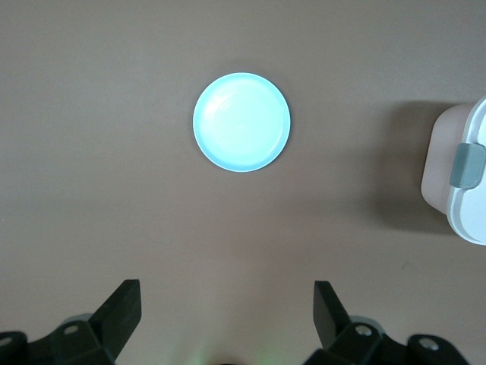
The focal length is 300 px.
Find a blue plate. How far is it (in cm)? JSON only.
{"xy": [241, 114], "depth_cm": 56.5}
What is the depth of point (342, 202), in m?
0.60
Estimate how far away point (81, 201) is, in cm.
62.9
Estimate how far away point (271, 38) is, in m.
0.54
